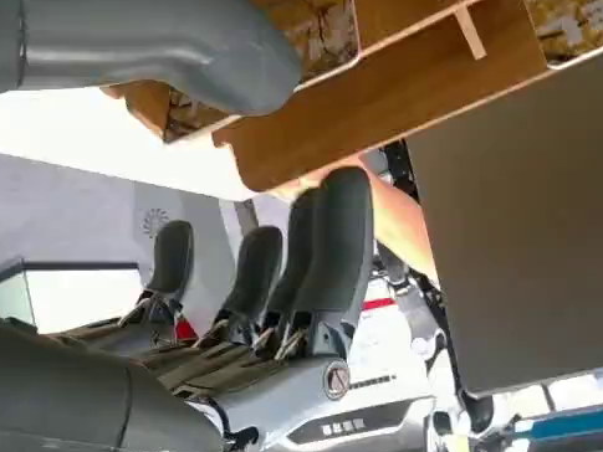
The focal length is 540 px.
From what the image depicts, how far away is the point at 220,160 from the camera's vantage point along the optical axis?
1.838 feet

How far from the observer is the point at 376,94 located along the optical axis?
0.190 metres

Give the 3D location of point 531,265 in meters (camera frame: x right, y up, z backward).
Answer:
(0.102, -0.018, -0.239)

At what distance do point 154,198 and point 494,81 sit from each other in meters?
1.447

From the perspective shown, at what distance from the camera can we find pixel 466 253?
25.6cm

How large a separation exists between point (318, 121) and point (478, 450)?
2038 millimetres

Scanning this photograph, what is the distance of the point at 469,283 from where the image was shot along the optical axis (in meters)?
0.251

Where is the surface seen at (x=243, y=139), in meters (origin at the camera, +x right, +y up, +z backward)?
(-0.023, 0.033, -0.212)

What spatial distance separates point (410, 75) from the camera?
0.609 feet

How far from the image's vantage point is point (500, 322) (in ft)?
0.780

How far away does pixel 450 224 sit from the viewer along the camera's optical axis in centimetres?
26.6

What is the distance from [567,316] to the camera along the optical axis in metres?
0.224

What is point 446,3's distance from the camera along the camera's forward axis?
0.498 ft

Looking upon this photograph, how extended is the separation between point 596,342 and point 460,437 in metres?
1.887

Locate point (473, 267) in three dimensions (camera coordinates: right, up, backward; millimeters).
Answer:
(81, -20, -253)
